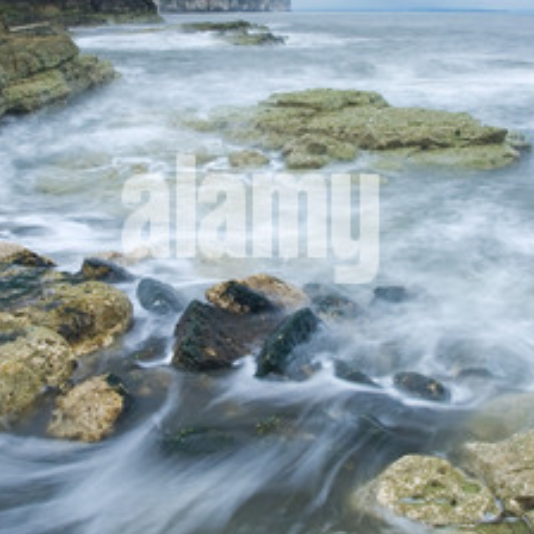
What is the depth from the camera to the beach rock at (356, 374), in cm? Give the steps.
Edges: (333, 364), (379, 386)
Physical size across the line of sight ≈ 44.0 cm
Size in pixels = √((379 − 333)² + (386 − 364)²) = 51 px
Focal length ≈ 640 px
Distance = focal length × physical size / size in pixels = 640 × 44.0 / 51 = 552.2 cm
